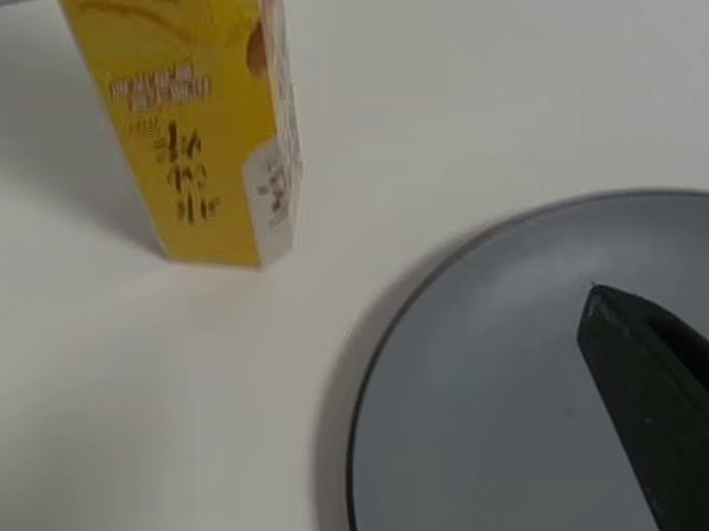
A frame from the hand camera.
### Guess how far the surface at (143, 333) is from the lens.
Maybe 36.3 cm.

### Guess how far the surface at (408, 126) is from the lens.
Maybe 40.9 cm.

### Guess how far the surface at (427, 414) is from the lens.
Maybe 33.6 cm.

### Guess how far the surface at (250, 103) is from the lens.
Maybe 27.7 cm.

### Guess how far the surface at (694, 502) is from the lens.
Maybe 10.3 cm.

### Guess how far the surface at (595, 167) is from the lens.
Maybe 39.9 cm.

